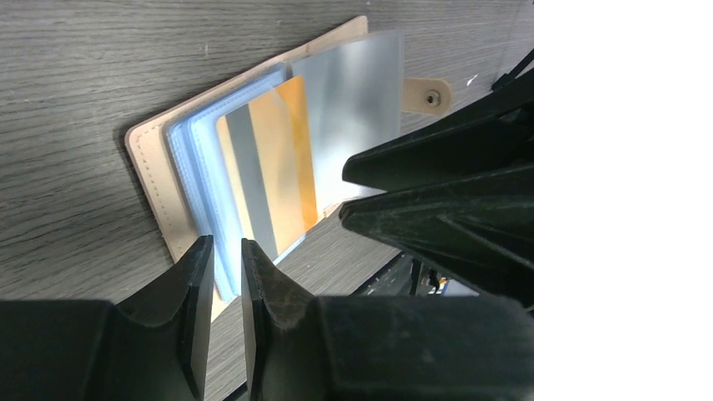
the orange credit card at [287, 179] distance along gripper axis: 40mm
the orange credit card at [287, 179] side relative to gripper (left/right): Right
